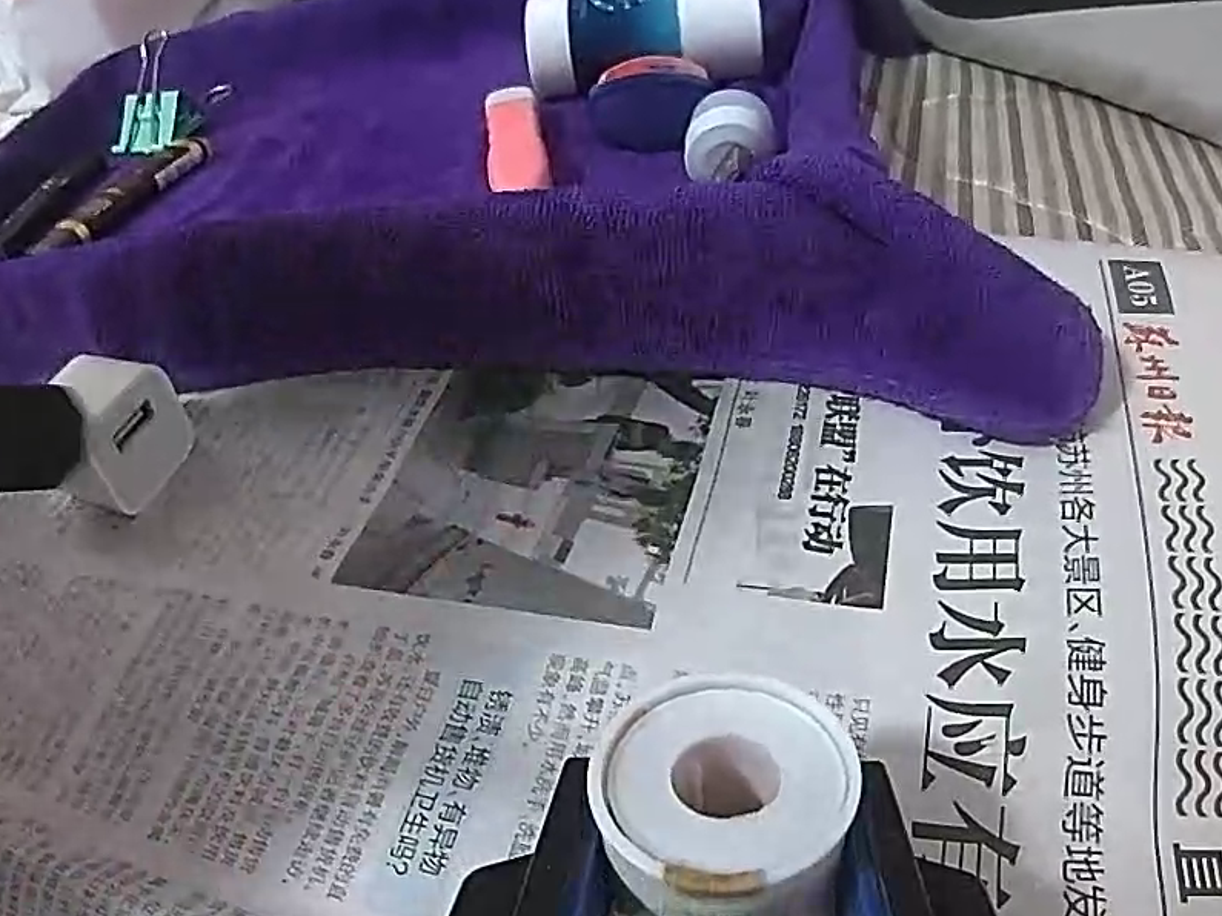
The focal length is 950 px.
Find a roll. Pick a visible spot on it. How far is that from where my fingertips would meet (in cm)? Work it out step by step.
Where the fingertips would meet: at (733, 810), depth ≈ 12.9 cm
Roll: at (726, 783), depth ≈ 10.6 cm
Ahead = object depth - fingertip depth = 10.6 - 12.9 = -2.3 cm
Right of the fingertips ≈ -0.1 cm
Down from the fingertips ≈ -1.0 cm
Total distance = sqrt(ahead^2 + right^2 + down^2) = sqrt((-2.3)^2 + (-0.1)^2 + (-1.0)^2) = 2.5 cm
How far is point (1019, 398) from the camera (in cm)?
16.6
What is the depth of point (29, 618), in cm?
15.8
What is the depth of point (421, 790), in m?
0.131
